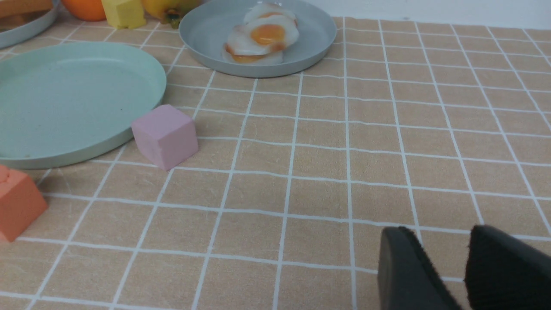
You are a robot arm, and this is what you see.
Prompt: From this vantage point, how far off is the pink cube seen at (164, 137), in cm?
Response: approximately 30.1cm

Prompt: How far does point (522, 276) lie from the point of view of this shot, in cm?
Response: approximately 8.7cm

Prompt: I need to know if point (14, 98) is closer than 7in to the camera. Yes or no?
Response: no

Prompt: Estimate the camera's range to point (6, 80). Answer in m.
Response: approximately 0.399m

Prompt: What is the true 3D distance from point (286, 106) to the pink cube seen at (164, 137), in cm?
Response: approximately 13.6cm

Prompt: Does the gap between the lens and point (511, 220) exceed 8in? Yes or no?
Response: yes

